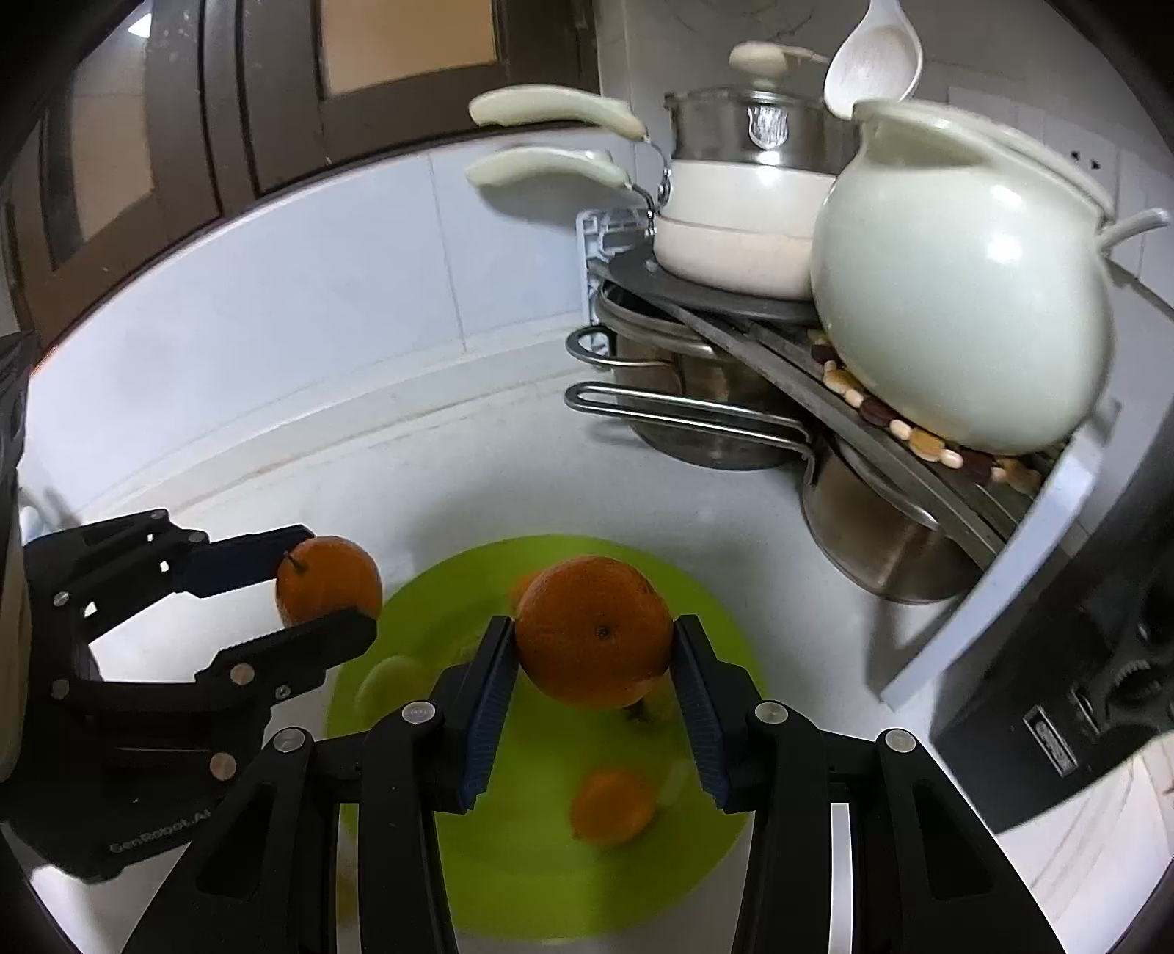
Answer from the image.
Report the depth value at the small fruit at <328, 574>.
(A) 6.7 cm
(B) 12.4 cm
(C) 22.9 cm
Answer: B
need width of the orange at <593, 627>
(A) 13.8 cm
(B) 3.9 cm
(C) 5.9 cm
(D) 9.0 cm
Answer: B
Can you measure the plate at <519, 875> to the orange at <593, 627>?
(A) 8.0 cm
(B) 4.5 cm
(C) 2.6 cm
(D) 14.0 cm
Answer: D
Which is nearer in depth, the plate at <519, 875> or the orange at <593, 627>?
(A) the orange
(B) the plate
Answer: A
